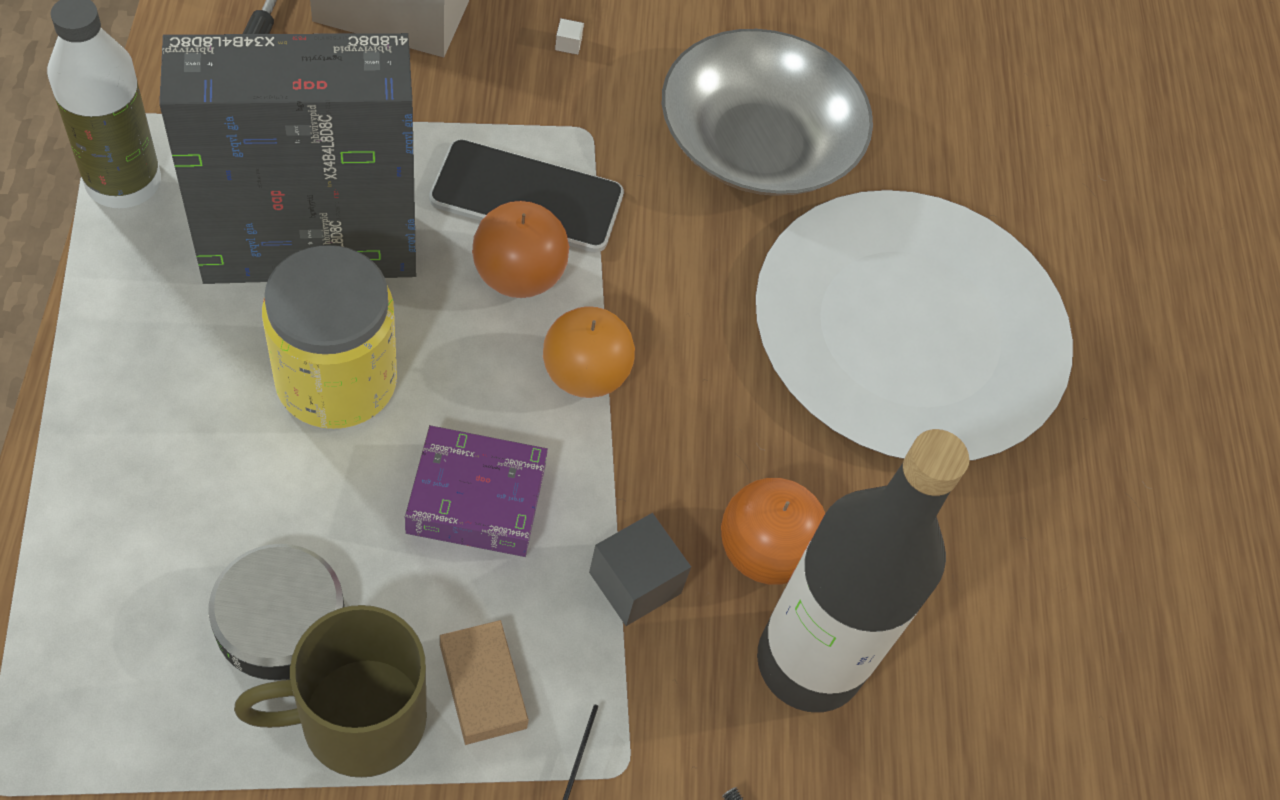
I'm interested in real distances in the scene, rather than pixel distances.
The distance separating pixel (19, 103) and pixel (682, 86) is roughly 137.6 cm.
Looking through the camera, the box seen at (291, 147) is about 97.5 cm away.
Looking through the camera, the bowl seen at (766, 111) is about 124.7 cm away.
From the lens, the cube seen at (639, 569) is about 97.2 cm away.
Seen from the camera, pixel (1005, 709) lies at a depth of 100.4 cm.
